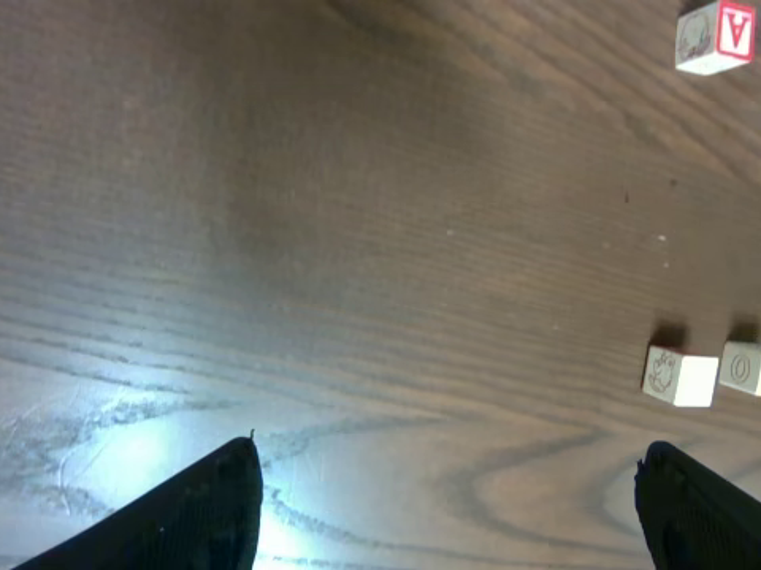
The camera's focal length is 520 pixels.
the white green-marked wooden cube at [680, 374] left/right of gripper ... right
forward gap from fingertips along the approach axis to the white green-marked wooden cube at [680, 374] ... 17.9 cm
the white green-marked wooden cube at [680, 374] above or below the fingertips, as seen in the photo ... above
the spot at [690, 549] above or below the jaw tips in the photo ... below
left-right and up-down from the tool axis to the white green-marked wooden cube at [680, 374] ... right 13.6 cm and down 10.8 cm
